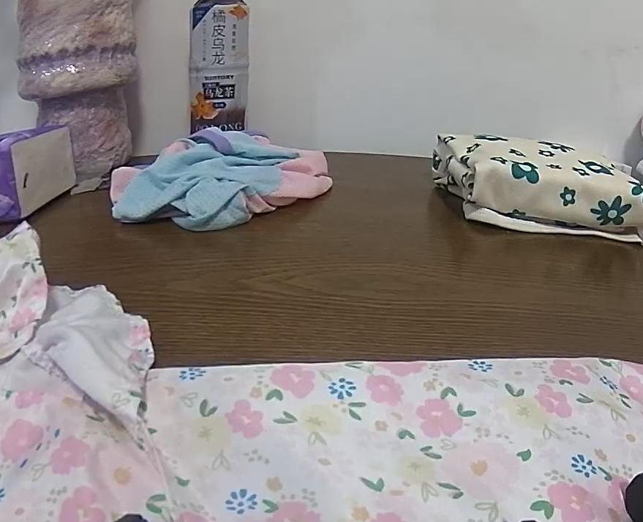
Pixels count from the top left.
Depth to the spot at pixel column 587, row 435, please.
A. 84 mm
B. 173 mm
B.
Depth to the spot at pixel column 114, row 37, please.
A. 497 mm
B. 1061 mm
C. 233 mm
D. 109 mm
A.
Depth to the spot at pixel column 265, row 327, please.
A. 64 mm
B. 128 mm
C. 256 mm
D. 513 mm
C.
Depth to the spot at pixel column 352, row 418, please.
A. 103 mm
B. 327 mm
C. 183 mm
C.
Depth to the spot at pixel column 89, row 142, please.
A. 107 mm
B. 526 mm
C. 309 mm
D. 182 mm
B.
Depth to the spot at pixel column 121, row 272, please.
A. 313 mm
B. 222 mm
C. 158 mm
A.
